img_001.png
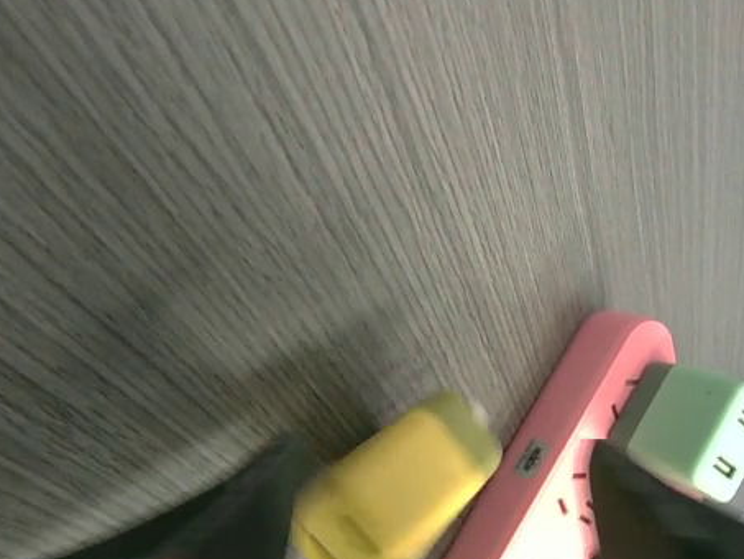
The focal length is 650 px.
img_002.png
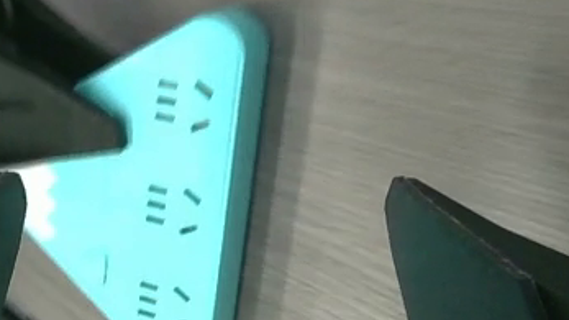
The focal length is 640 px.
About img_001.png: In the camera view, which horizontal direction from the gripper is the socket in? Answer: right
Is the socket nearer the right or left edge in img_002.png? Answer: left
